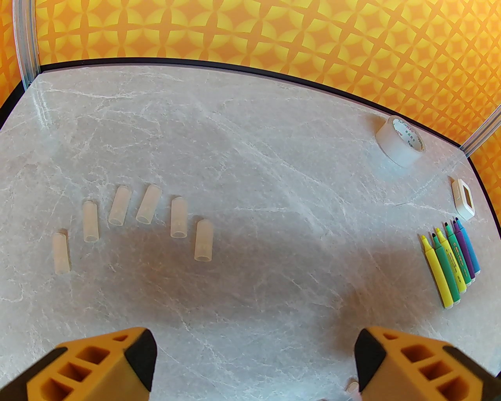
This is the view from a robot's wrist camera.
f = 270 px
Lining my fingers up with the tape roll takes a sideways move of 26.2 cm right.
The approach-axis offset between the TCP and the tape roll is 31.0 cm.
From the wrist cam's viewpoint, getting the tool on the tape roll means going up.
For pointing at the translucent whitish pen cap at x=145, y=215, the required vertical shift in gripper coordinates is down.
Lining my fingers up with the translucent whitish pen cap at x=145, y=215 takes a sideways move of 8.5 cm left.
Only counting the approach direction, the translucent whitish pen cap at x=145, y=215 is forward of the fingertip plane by 14.6 cm.
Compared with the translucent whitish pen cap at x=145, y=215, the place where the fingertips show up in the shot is lower.
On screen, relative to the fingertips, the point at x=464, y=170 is higher.
